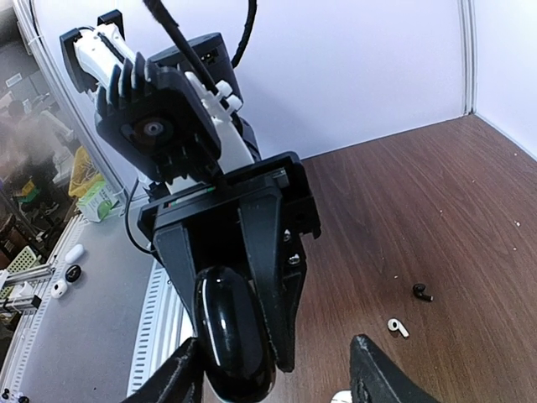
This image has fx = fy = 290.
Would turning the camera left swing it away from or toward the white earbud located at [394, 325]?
Away from
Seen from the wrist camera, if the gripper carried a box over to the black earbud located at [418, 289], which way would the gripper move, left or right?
Right
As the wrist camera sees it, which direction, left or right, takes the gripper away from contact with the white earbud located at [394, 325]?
Left
